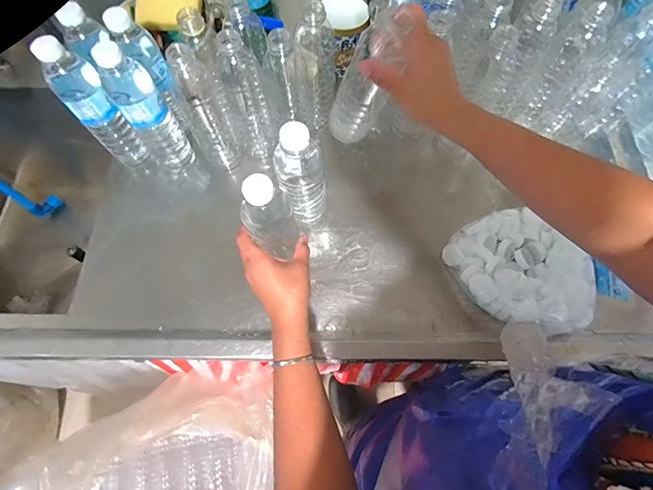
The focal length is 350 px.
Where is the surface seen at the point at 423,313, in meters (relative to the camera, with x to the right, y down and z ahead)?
(0.139, 0.099, 0.505)

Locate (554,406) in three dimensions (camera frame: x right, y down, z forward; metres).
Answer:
(0.141, 0.100, 0.217)

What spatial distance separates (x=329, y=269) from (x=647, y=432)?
380mm

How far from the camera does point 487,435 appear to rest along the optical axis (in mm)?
248

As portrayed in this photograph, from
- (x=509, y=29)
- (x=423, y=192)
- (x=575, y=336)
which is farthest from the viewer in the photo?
(x=423, y=192)

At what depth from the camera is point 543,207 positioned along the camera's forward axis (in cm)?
35.7

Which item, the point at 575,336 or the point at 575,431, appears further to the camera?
the point at 575,336

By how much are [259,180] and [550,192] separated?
283 millimetres

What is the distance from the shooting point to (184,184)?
1.961ft

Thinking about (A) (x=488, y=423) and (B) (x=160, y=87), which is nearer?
(A) (x=488, y=423)

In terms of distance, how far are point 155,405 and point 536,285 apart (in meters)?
0.818

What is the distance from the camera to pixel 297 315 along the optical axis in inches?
16.00

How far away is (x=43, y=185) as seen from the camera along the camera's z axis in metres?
0.960

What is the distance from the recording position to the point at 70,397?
3.871 ft

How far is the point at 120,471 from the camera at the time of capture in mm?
771

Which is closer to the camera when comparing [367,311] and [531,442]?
[531,442]

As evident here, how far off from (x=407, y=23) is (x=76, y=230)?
1.009 m

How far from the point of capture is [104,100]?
18.87 inches

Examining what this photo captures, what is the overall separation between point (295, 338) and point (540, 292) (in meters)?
0.334

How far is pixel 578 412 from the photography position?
20.3 cm

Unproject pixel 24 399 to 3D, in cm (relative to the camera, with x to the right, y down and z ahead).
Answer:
(-89.1, 45.5, 103.8)

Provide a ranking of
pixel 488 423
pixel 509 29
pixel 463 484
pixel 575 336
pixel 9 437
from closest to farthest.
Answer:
pixel 463 484 < pixel 488 423 < pixel 509 29 < pixel 575 336 < pixel 9 437

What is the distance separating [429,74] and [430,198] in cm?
30.4
